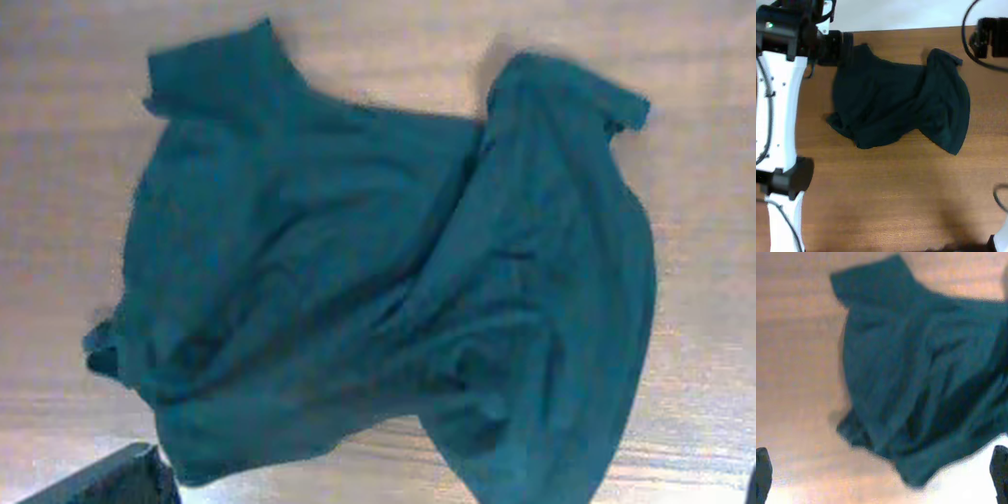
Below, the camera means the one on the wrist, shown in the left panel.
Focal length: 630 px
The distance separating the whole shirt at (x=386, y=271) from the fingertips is 15.8 inches.
